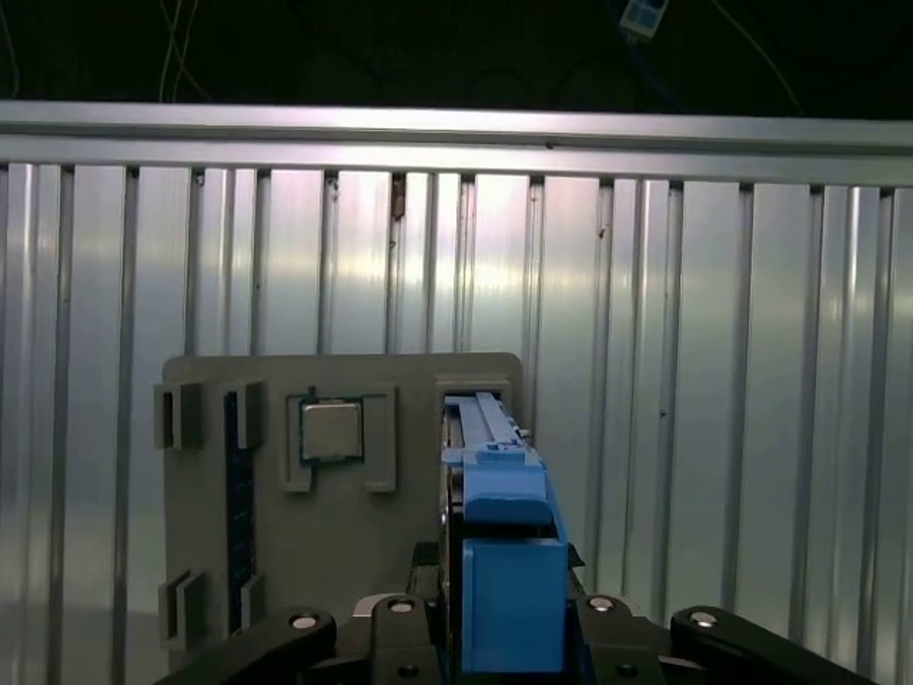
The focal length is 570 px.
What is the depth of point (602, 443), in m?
0.328
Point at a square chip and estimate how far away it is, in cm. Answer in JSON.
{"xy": [333, 427], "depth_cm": 31.3}
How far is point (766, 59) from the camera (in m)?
1.146
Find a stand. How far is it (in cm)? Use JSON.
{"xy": [200, 484], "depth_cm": 32.5}
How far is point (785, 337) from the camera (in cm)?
32.3
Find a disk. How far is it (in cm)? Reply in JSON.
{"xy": [501, 558], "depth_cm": 11.4}
